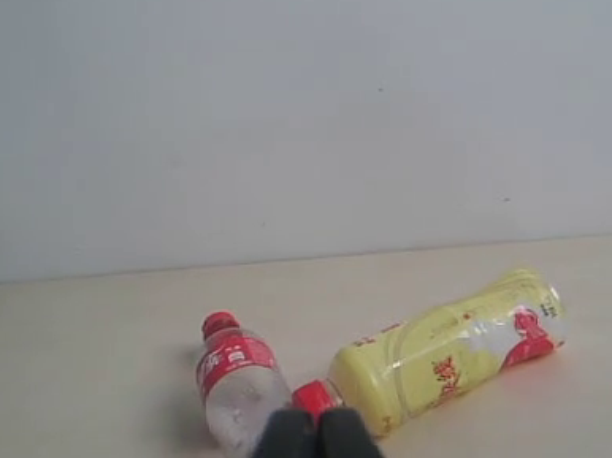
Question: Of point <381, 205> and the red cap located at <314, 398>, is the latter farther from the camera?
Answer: Nope

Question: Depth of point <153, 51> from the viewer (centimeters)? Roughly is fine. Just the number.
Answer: 75

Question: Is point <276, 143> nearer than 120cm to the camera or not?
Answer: Yep

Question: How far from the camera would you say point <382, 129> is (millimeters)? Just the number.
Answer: 712

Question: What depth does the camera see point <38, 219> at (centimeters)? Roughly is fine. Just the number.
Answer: 90

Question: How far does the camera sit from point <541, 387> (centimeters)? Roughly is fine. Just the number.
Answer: 53

